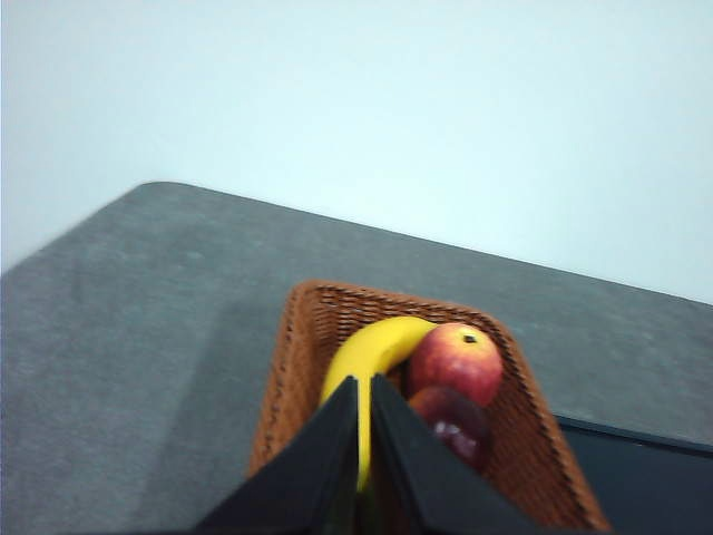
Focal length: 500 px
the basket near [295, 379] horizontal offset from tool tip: 4.8 cm to the left
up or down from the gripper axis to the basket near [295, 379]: down
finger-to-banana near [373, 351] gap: 27.3 cm
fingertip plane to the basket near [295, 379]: 19.1 cm
